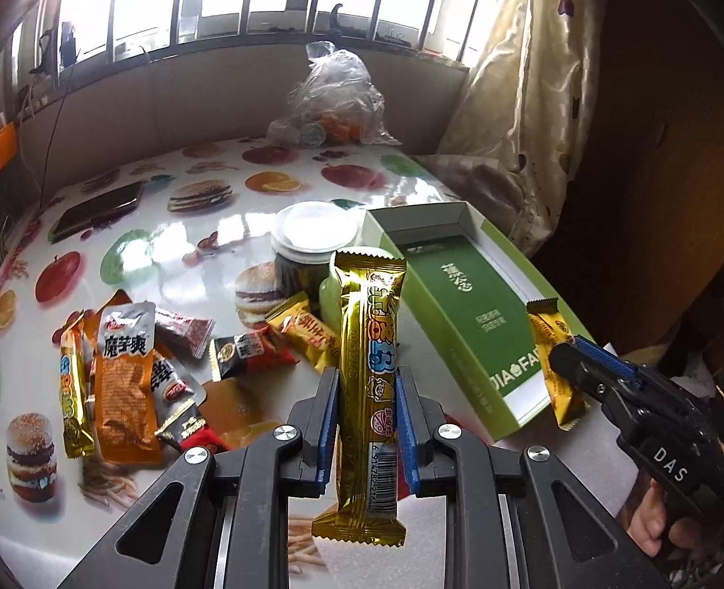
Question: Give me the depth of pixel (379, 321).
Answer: Along the camera's viewing axis, pixel (379, 321) is 4.7 inches out.

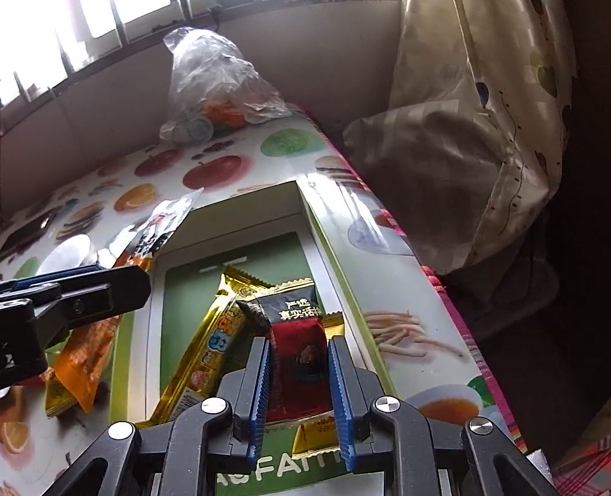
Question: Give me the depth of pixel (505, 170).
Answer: Along the camera's viewing axis, pixel (505, 170) is 17.0 inches out.

